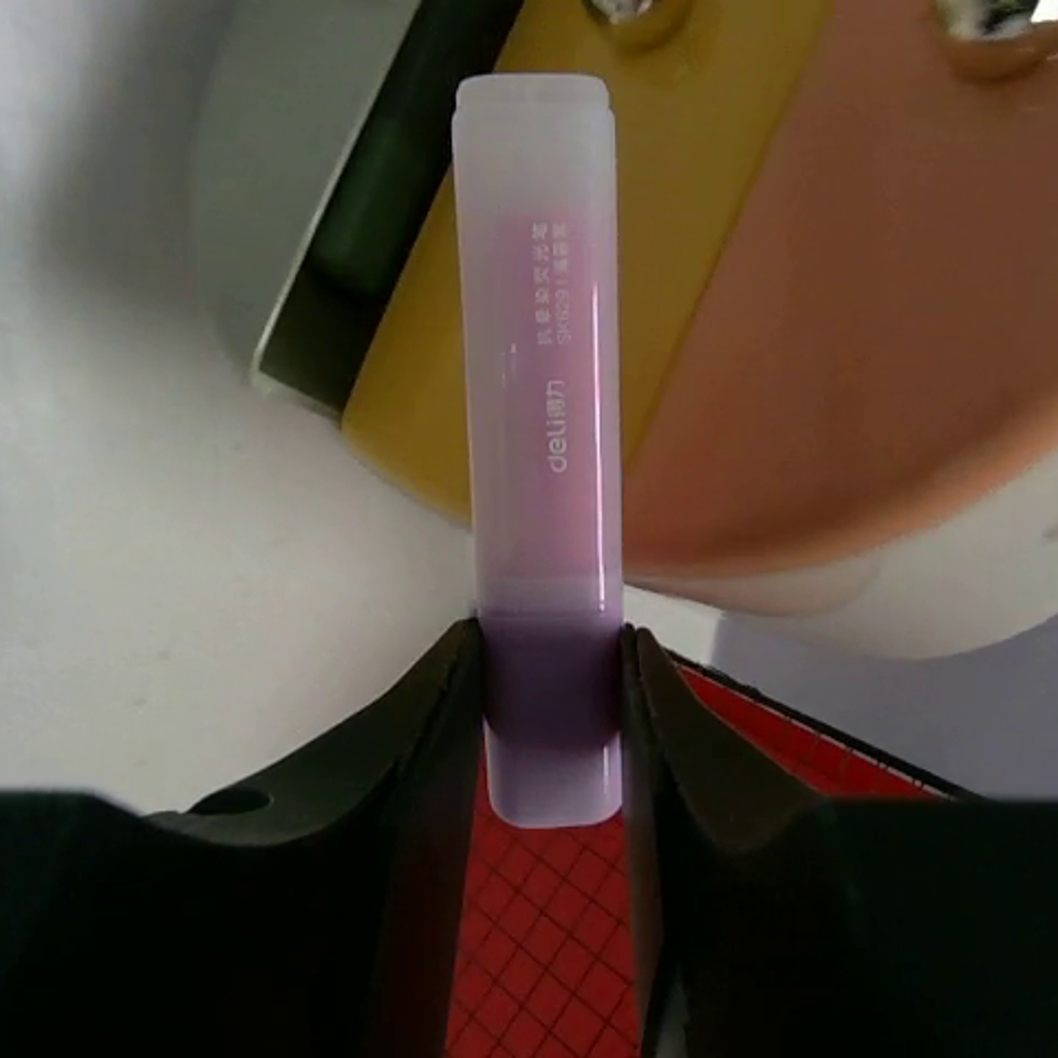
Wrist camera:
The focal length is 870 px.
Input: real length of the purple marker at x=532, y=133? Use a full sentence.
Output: From one end to the other, the purple marker at x=532, y=133 is roughly 112 mm.
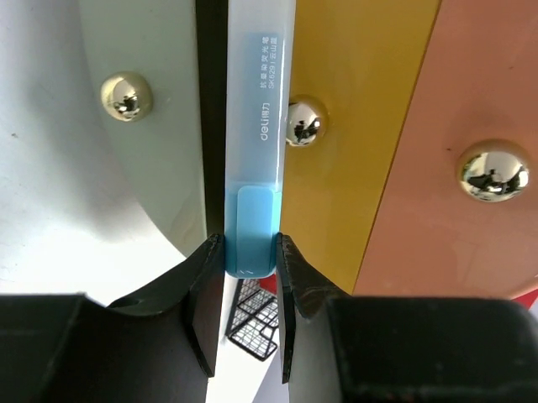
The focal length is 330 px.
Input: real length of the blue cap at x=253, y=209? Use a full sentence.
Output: From one end to the other, the blue cap at x=253, y=209 is roughly 39 mm.
